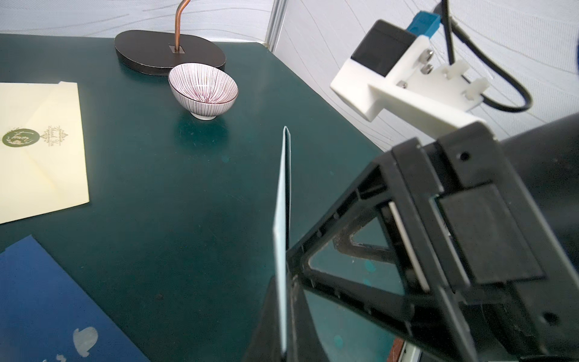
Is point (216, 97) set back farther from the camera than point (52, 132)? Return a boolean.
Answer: True
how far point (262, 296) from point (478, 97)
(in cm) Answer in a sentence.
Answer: It's about 25.0 centimetres.
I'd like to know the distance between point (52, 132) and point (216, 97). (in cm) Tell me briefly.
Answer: approx 23.1 centimetres
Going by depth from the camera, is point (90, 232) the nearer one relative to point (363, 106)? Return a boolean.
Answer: False
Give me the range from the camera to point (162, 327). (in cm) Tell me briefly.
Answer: 19.1 centimetres or so.
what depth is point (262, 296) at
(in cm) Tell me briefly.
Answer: Estimated at 23.5 centimetres.
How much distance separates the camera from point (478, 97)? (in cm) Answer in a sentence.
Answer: It's 10.7 centimetres away.
